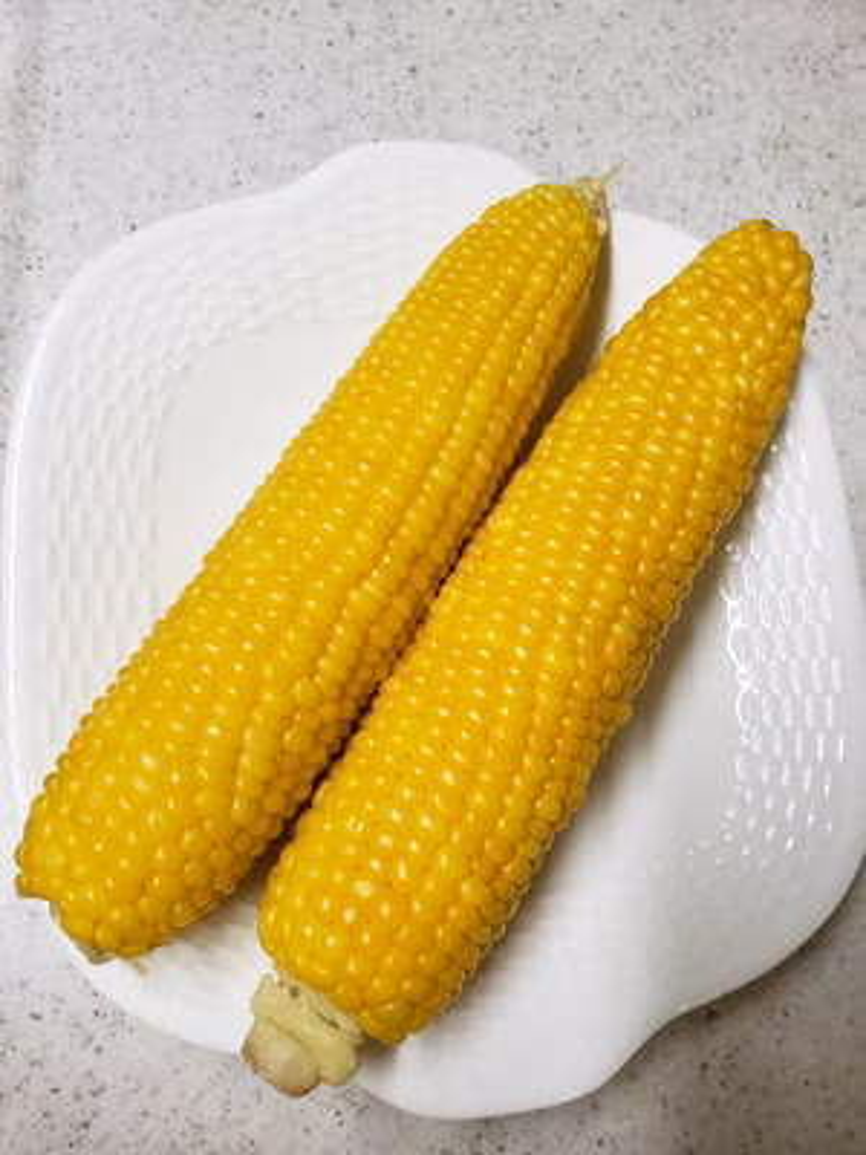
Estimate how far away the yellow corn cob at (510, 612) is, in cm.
19.6
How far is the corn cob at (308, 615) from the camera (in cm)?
20.2
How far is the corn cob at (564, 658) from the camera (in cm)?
19.6
